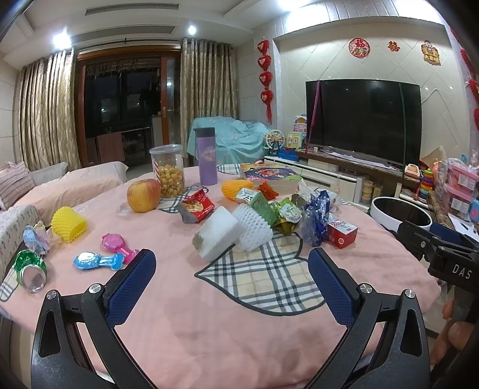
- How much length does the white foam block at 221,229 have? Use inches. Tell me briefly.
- 3.0 inches.
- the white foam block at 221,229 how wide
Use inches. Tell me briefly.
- Approximately 2.1 inches.
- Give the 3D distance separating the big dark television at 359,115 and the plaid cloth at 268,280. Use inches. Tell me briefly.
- Close to 65.4 inches.
